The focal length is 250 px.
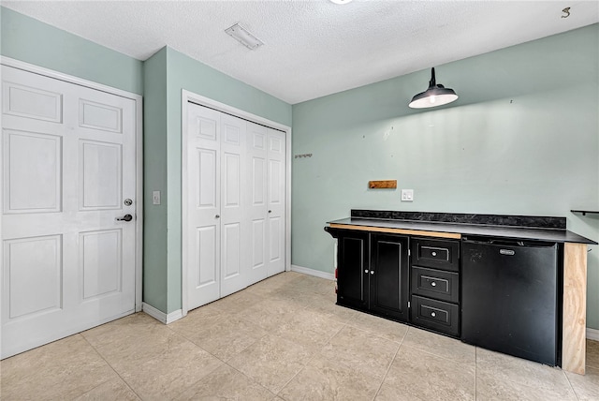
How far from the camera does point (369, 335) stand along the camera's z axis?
6.91ft

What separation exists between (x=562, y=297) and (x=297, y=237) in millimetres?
2792

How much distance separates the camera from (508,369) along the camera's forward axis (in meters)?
1.70

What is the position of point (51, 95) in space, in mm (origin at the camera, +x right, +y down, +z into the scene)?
(-1994, -848, 2008)

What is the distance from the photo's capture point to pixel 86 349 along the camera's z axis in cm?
191

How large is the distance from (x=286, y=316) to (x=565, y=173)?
9.04 ft

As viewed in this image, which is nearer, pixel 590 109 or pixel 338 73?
pixel 590 109

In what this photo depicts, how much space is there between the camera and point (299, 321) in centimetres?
234

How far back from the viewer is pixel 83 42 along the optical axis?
2.16m

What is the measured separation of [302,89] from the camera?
3285mm

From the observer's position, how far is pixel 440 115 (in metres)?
2.62

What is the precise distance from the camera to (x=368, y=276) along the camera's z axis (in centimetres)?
247

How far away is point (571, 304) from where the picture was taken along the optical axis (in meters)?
1.66

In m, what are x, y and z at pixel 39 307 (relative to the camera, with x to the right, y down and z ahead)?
(-2.05, 0.85, 1.97)

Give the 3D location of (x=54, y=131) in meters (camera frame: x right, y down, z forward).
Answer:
(-1.98, -0.56, 2.02)

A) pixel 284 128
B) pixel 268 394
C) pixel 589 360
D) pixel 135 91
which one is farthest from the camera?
pixel 284 128

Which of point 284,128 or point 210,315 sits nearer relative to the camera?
point 210,315

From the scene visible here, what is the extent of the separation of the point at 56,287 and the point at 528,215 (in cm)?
409

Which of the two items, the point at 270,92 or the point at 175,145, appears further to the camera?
the point at 270,92

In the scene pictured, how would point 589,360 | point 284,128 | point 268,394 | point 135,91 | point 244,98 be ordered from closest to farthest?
point 268,394, point 589,360, point 135,91, point 244,98, point 284,128

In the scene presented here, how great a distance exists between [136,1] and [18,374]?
2.67 m

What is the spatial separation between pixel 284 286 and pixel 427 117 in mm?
2608

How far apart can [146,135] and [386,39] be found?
8.04 ft
